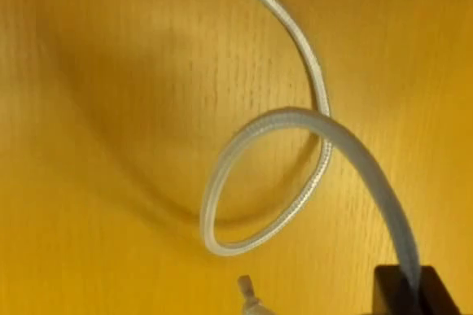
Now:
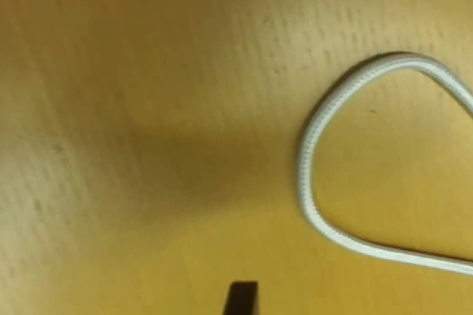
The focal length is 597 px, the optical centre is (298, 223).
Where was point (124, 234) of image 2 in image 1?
out of view
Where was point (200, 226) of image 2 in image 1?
out of view
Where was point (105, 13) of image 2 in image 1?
out of view
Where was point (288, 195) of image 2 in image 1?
out of view
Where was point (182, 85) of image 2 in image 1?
out of view
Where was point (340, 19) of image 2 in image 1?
out of view
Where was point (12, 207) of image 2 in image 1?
out of view
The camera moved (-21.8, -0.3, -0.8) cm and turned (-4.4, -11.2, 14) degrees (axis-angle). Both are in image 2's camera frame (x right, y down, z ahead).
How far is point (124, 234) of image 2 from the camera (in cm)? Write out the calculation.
Match in image 1: out of view, so can't triangulate
Depth by eye ≈ 24.5 cm
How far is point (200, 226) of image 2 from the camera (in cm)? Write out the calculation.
Match in image 1: out of view, so can't triangulate
Depth by eye ≈ 25.3 cm
